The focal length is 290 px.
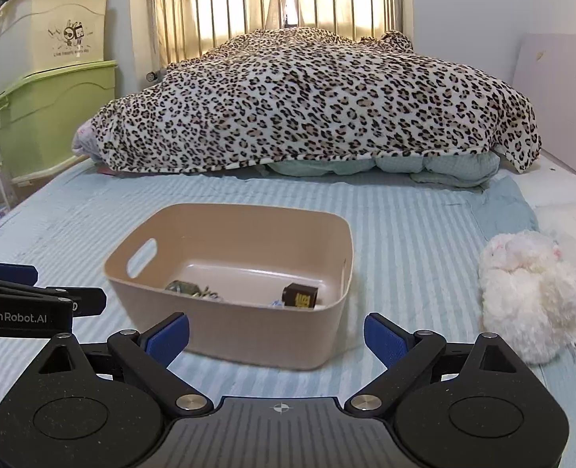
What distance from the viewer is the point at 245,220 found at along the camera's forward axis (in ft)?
1.478

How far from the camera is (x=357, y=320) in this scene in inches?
15.00

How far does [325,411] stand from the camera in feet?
0.178

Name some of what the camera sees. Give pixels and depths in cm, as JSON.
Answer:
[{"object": "white plush toy", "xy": [527, 295], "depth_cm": 27.7}]

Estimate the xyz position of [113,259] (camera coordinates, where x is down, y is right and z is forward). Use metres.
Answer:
(0.030, -0.225, 0.336)

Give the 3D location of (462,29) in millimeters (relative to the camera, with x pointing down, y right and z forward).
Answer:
(-955, 807, 940)

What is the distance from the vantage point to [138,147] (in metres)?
0.834

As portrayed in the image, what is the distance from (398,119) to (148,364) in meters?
0.744

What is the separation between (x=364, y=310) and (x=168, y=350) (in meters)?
0.338

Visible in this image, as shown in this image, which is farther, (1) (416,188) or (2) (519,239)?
(1) (416,188)

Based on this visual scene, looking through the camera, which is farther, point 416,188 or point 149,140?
point 149,140

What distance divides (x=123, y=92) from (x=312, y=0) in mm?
1315

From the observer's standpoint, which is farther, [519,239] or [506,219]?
[506,219]

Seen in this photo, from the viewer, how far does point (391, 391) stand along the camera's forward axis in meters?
0.060

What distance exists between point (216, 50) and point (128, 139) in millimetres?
926

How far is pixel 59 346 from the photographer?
68 millimetres

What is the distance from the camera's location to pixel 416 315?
1.241 ft

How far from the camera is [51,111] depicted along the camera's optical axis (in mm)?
883
